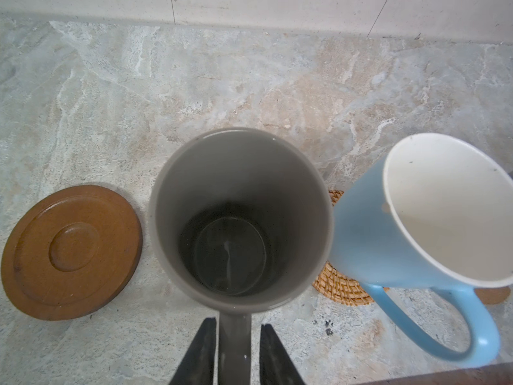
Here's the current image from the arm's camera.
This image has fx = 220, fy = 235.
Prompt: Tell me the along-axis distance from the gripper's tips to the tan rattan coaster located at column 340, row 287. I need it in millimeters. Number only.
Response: 79

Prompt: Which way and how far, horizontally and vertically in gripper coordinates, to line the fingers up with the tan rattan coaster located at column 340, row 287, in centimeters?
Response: right by 9.2 and down by 6.5

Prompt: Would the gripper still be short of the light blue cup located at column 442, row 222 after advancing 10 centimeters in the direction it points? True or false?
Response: false

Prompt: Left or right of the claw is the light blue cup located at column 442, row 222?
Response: right

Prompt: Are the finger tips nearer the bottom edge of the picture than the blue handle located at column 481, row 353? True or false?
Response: false

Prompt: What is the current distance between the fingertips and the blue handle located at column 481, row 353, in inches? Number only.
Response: 4.7

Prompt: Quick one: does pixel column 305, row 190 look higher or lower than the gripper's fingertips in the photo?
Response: higher

